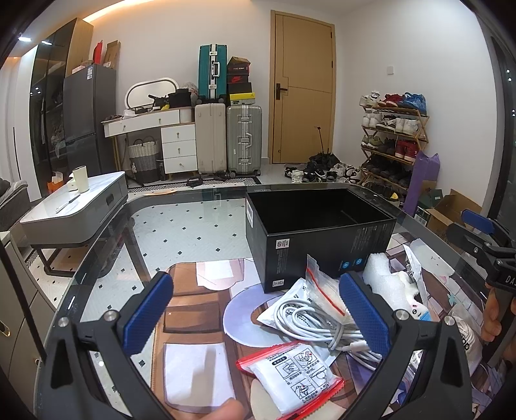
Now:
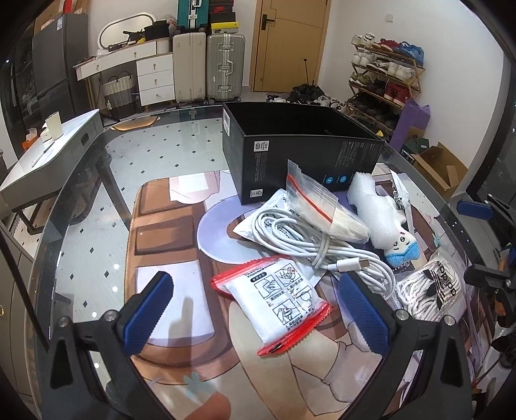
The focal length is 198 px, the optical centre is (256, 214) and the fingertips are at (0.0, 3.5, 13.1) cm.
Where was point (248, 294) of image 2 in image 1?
[270, 374]
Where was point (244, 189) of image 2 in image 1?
[267, 280]
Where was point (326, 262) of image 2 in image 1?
[341, 344]
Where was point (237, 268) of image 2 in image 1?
[259, 352]
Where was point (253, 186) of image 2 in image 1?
[275, 277]
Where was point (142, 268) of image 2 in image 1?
[171, 345]
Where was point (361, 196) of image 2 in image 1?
[375, 278]
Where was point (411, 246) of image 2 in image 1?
[423, 316]
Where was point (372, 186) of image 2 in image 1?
[385, 265]
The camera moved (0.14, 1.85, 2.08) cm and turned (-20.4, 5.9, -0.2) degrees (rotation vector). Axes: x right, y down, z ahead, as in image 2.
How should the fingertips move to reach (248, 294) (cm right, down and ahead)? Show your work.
In image 1: (270, 374)
Lens distortion: too large to triangulate
Depth by eye ~ 11.7 cm
Right of the camera ~ -0.5 cm
Down from the camera ~ 5.0 cm
From the fingertips = (right, down, depth) - fingertips = (-0.5, 5.0, 11.7) - (0.0, 3.5, 13.1) = (-0.5, 1.5, -1.4) cm
Is that point where the fingertips would close? maybe
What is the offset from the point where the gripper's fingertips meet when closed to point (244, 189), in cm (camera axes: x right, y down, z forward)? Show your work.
In image 1: (267, 280)
Lens distortion: too large to triangulate
Depth by eye ~ 18.7 cm
Right of the camera = (x - centre x) * depth / focal length = (244 - 256) * 18.7 / 198 = -1.1 cm
Down from the camera = (y - centre y) * depth / focal length = (189 - 214) * 18.7 / 198 = -2.4 cm
From the fingertips = (right, down, depth) - fingertips = (-1.1, -2.4, 18.7) - (0.0, 3.5, 13.1) = (-1.1, -5.9, 5.6) cm
Is that point where the fingertips would close? no
